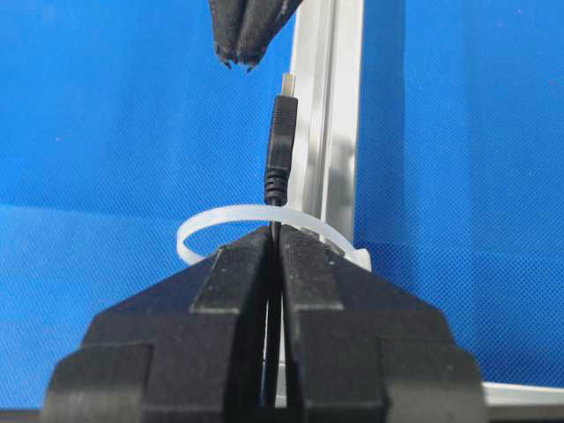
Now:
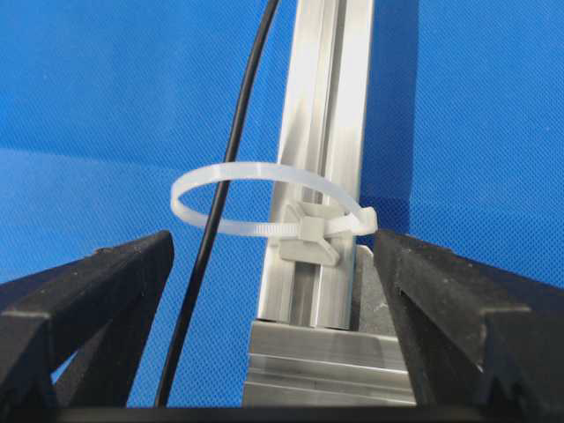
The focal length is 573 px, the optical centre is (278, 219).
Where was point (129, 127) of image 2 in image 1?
[135, 183]
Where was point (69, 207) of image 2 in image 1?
[78, 259]
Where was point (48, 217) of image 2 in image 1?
[58, 269]
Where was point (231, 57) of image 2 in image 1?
[230, 117]
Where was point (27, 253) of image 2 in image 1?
[38, 304]
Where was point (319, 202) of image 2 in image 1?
hidden
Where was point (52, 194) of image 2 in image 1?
[62, 247]
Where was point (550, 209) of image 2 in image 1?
[537, 249]
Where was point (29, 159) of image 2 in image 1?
[40, 216]
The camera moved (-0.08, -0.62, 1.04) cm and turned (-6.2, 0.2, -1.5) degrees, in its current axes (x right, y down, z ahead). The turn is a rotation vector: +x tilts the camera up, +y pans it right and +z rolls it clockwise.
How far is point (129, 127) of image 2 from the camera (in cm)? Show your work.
Same point in image 1: (135, 183)
Lens distortion: small
Corrected for the turn = (135, 183) rotated by (6.2, -0.2, 1.5) degrees = (133, 116)
Disparity in y = 116 - 127 = -11 px
Pixels from centre = 116 - 219 = -103 px
Depth = (focal length * move down - pixels from centre * move ahead) / disparity = (573 * (-0.62) - (-103) * 1.04) / (-11) = (-355.26 - (-107.12)) / (-11) = -248.14 / (-11) = 22.6 cm
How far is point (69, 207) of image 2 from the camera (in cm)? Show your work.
Same point in image 1: (78, 259)
Lens distortion: small
Corrected for the turn = (78, 259) rotated by (6.2, -0.2, 1.5) degrees = (76, 192)
Disparity in y = 192 - 207 = -15 px
Pixels from centre = 192 - 219 = -27 px
Depth = (focal length * move down - pixels from centre * move ahead) / disparity = (573 * (-0.62) - (-27) * 1.04) / (-15) = (-355.26 - (-28.08)) / (-15) = -327.18 / (-15) = 21.8 cm
